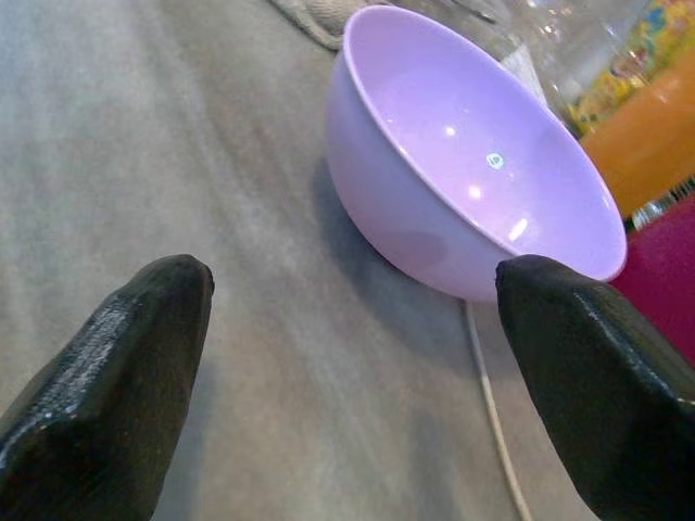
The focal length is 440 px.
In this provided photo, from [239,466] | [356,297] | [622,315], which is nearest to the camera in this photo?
[622,315]

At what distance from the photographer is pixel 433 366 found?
168 mm

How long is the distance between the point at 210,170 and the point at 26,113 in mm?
60

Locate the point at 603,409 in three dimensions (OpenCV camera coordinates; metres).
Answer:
(0.038, 0.023, 0.065)

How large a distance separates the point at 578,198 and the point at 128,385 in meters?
0.21

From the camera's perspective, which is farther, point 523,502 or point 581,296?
point 523,502

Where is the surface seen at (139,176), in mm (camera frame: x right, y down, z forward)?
(-72, -27, 150)

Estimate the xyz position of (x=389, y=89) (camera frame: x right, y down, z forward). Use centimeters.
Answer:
(1.8, -7.4, 19.5)

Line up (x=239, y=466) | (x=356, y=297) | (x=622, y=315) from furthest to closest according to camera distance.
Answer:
(x=356, y=297) → (x=239, y=466) → (x=622, y=315)

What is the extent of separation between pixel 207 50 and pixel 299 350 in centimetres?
15.0

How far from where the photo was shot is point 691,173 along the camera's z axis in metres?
0.21

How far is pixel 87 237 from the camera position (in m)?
0.13

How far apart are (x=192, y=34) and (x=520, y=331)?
0.20 m

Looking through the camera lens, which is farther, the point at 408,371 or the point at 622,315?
the point at 408,371

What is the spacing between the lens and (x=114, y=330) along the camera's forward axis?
64 mm

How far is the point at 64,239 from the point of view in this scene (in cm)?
12.6

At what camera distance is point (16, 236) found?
0.12 m

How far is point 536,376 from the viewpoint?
0.09 m

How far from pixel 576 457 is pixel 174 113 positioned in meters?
0.17

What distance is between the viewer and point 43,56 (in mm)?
157

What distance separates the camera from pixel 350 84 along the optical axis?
0.14 meters

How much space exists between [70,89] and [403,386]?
0.16m
